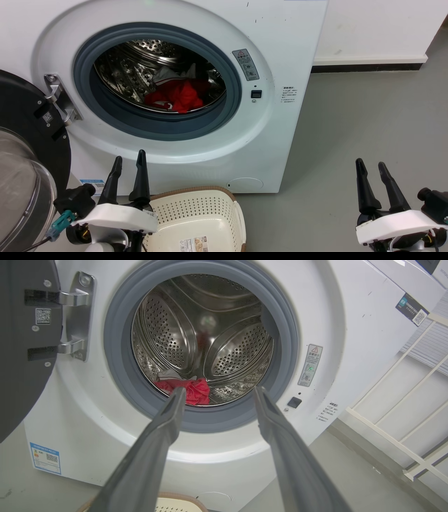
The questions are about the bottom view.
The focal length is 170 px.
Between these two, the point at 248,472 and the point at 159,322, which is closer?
the point at 248,472

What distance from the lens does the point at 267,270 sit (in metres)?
0.244

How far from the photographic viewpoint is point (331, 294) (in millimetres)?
251

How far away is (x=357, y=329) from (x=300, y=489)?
1.017 ft

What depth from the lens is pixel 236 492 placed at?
0.488m

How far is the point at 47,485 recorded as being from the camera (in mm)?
431

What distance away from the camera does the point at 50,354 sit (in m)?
0.241

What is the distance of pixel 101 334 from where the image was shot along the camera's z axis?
283 mm

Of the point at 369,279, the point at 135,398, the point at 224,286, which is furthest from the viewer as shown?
the point at 224,286

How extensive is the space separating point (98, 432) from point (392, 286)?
58.8cm

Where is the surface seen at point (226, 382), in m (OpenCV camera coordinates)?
(0.018, 0.005, 0.751)

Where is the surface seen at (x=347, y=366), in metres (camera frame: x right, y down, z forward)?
(0.223, -0.026, 0.300)

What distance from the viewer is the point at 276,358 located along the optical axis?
1.092ft

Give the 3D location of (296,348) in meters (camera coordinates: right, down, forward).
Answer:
(0.129, -0.057, 0.299)

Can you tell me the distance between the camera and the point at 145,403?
13.91 inches

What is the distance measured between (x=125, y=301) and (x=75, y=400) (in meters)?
0.218

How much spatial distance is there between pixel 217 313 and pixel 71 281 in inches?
18.03

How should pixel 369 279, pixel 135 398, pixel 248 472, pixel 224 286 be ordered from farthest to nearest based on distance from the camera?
1. pixel 224 286
2. pixel 248 472
3. pixel 135 398
4. pixel 369 279

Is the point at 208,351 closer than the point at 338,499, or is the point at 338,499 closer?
the point at 338,499

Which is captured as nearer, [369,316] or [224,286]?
[369,316]

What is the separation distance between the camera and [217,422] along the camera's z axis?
0.387 metres

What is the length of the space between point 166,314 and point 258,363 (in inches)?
15.90

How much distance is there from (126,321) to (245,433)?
33.1 cm
